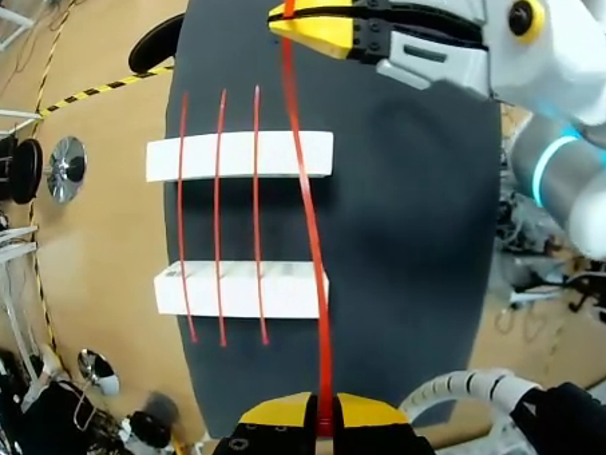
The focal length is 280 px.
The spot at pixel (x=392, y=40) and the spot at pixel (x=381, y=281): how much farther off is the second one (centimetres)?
41

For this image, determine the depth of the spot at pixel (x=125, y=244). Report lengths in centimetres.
128

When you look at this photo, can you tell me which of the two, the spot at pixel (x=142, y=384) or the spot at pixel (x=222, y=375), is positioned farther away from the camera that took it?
spot at pixel (x=142, y=384)

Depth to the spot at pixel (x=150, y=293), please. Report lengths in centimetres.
132

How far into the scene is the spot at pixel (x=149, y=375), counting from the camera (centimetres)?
138

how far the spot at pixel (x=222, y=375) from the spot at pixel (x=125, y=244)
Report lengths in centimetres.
108

